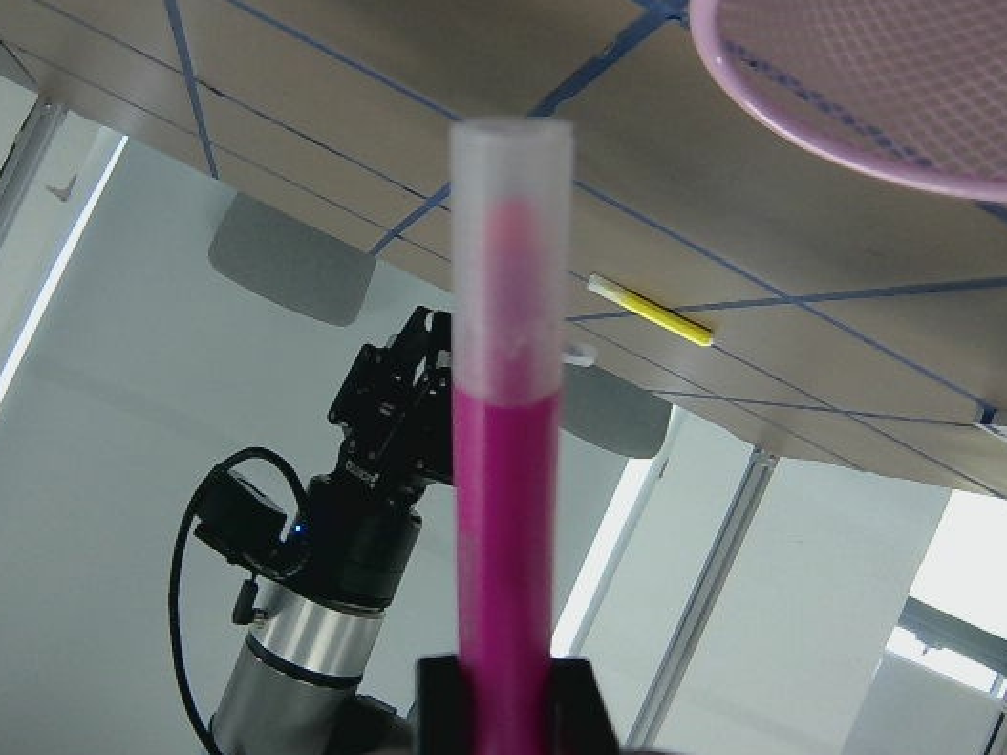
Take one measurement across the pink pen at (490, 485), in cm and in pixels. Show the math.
True span ≈ 1.5 cm
Endpoints: (455, 485), (555, 485)
Apparent span = 555 - 455 = 100 px
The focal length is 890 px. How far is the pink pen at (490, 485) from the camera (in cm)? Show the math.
Distance = focal length × true span / apparent span = 890 × 1.5 / 100 = 13.3 cm
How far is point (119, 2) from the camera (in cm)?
65.7
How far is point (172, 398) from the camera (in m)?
2.46
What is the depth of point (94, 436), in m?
2.43
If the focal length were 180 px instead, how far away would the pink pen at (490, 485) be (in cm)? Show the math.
Distance = focal length × true span / apparent span = 180 × 1.5 / 100 = 2.7 cm
